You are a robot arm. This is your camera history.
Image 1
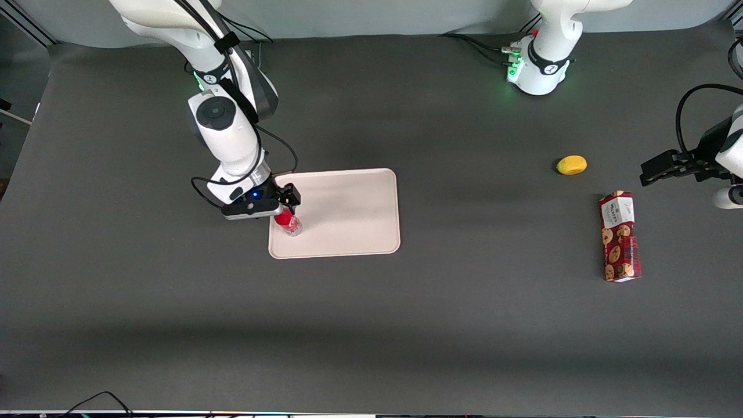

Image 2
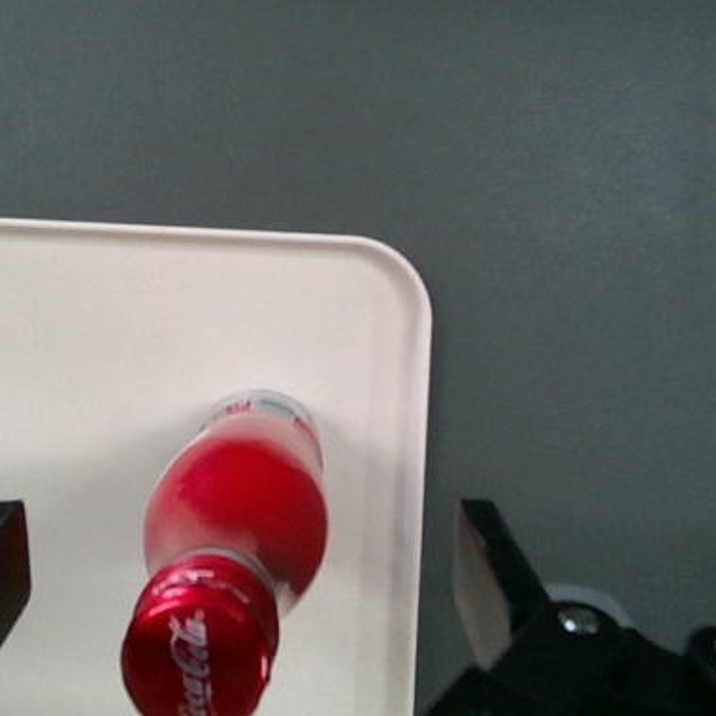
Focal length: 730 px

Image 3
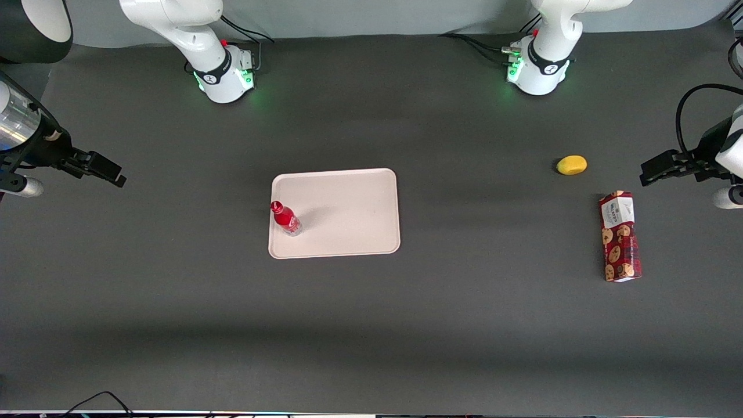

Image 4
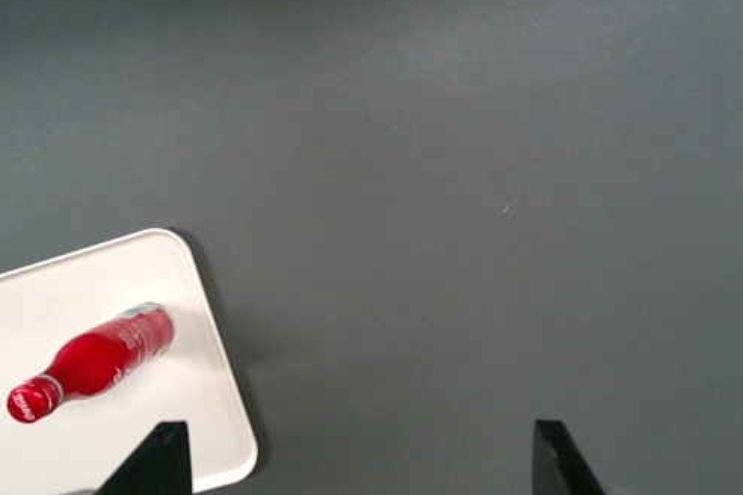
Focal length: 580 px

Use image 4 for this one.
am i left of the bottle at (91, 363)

nope

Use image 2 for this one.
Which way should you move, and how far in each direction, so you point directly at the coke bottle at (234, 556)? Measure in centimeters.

0.0 centimetres right, 0.9 centimetres down

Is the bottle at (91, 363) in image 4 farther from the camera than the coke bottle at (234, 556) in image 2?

yep

